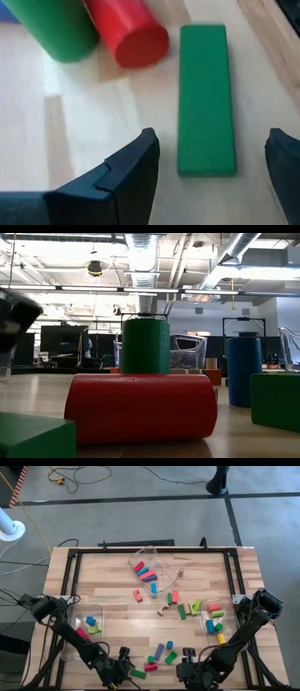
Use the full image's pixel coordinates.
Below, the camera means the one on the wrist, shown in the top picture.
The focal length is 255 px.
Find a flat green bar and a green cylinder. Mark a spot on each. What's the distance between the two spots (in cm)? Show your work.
Flat green bar: pixel (206, 100), depth ≈ 11.0 cm
Green cylinder: pixel (40, 2), depth ≈ 10.1 cm
Gap in the image plane ≈ 7.7 cm
Depth gap = 11.0 - 10.1 = 0.9 cm
Total distance = √(gap in the image plane² + depth gap²) = √(7.7² + 0.9²) = 7.8 cm
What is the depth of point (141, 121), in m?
0.120
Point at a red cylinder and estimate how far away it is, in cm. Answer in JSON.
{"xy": [123, 12], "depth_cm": 11.5}
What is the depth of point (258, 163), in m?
0.111
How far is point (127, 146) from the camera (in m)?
0.086
